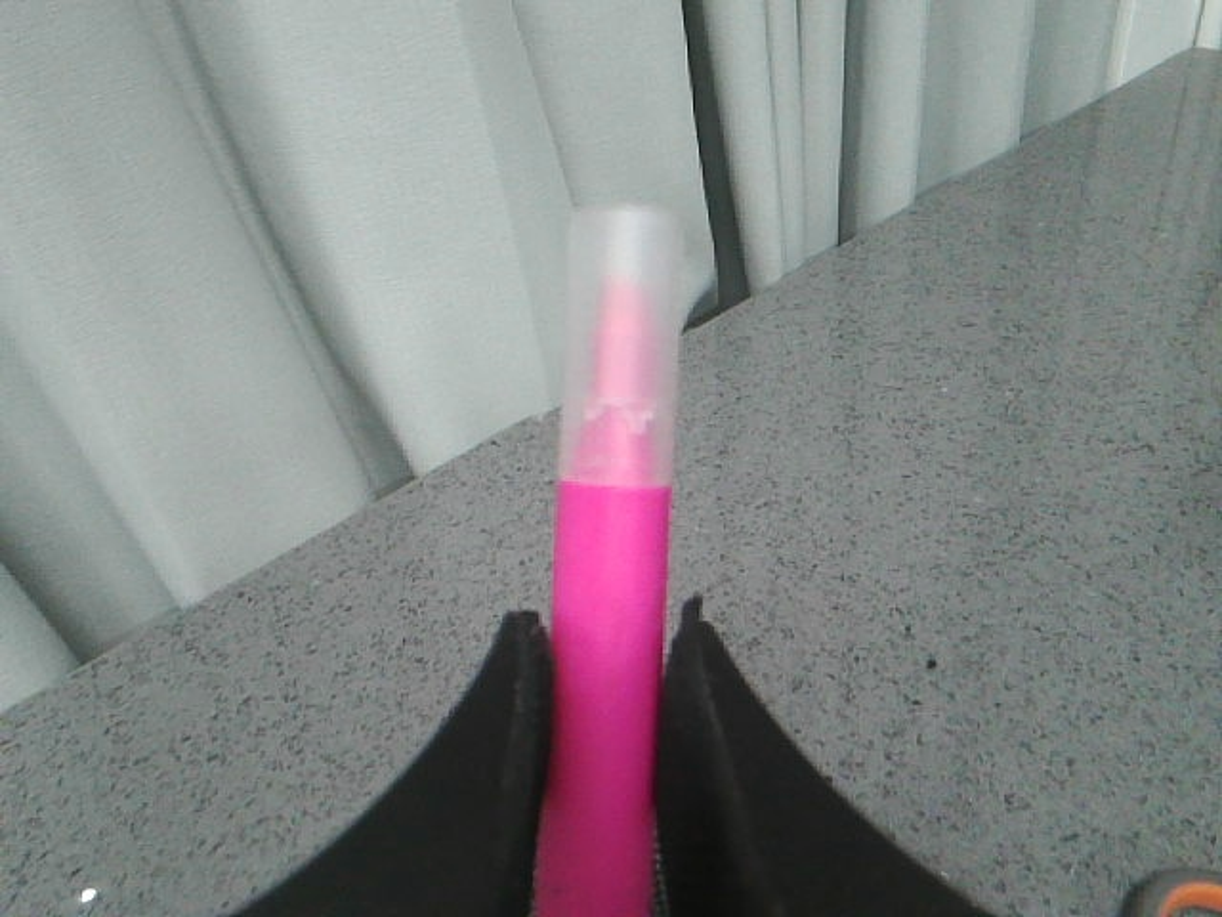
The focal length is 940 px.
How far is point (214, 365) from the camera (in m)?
0.356
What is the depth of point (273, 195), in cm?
37.3
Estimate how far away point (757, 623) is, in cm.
34.8
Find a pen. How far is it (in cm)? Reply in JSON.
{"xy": [621, 371], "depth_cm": 11.2}
